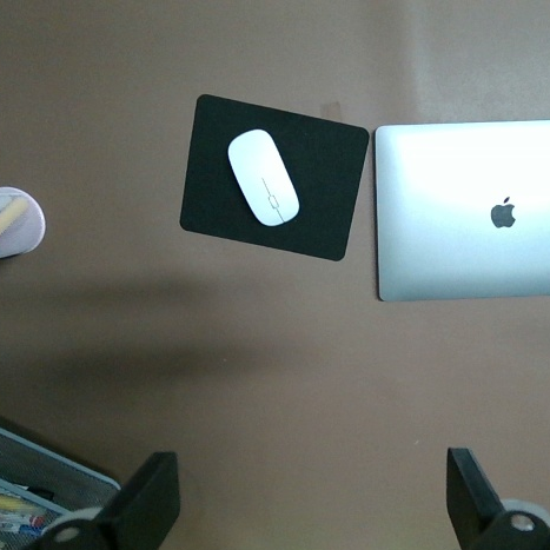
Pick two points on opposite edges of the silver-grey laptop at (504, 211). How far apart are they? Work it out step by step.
True span ~ 20.6 cm
Edge pixels: (501, 123), (507, 295)
Span in the image = sqrt((507 - 501)**2 + (295 - 123)**2) = 172 px
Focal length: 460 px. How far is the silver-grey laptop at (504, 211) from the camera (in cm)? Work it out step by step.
Depth = focal length * true span / span in the image = 460 * 20.6 / 172 = 55.1 cm
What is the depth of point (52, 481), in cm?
58.4
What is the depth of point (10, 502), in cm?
57.5
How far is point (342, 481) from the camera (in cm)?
63.0
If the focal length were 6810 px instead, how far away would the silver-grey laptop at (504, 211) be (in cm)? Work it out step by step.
Depth = focal length * true span / span in the image = 6810 * 20.6 / 172 = 815.6 cm
